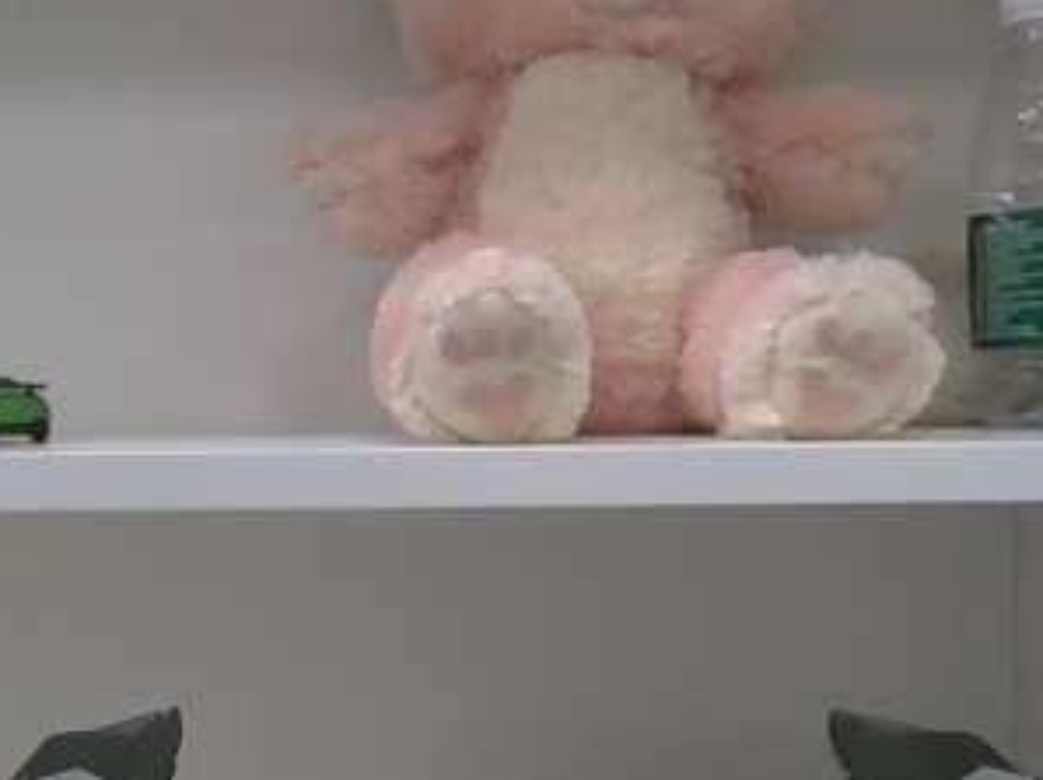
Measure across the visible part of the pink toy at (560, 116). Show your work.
Physical size ≈ 21.3 cm
Opposite edges: (358, 119), (907, 112)
Apparent size = √((907 - 358)² + (119 - 112)²) = 549 px
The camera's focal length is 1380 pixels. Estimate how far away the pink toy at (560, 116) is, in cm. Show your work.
Depth = focal length · physical size / apparent size = 1380 · 21.3 / 549 = 53.5 cm
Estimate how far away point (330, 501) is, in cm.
41.7
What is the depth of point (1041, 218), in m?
0.523
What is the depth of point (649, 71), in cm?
52.8
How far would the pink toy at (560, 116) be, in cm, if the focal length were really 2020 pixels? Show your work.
Depth = focal length · physical size / apparent size = 2020 · 21.3 / 549 = 78.4 cm
